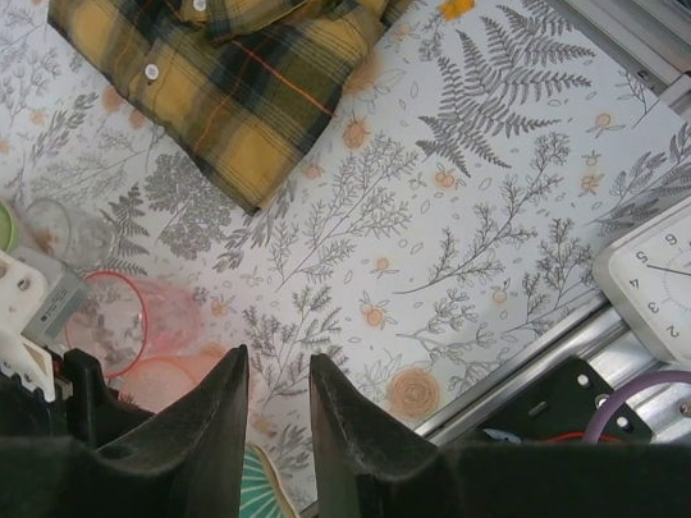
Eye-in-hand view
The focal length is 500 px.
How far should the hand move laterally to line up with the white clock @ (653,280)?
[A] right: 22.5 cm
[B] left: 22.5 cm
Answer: [A]
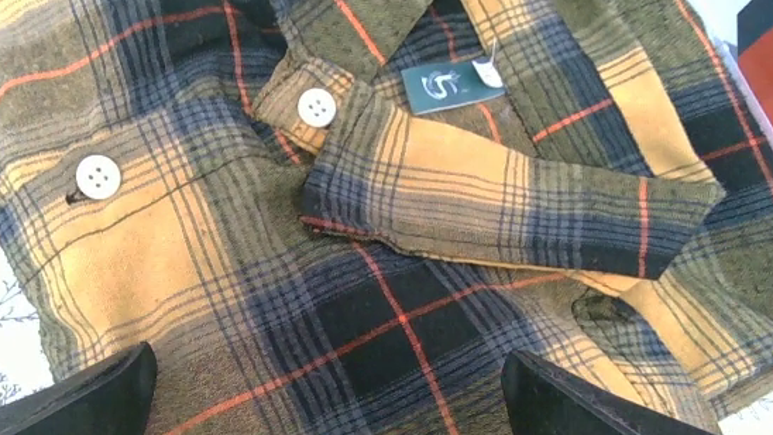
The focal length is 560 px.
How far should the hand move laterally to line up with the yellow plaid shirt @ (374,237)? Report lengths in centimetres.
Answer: right: 1.3 cm
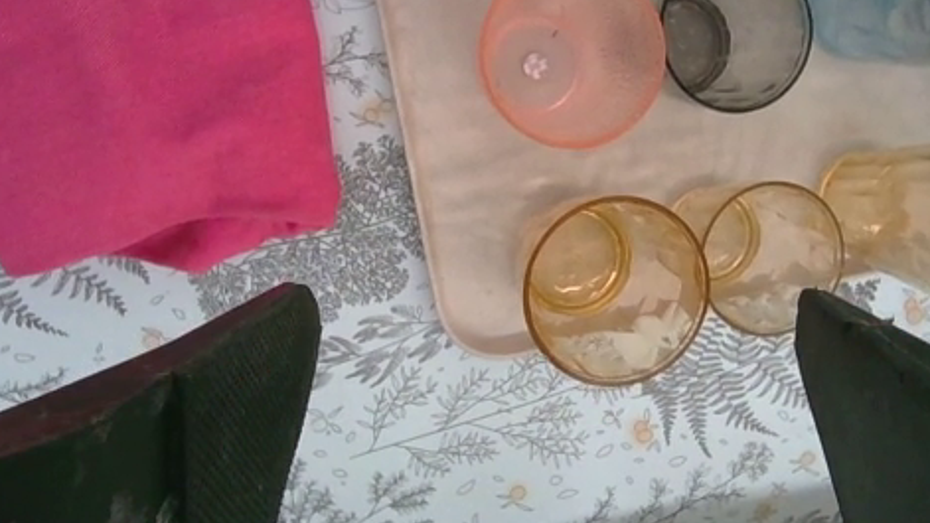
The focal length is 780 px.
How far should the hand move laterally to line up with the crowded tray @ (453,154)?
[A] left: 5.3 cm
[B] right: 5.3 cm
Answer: [A]
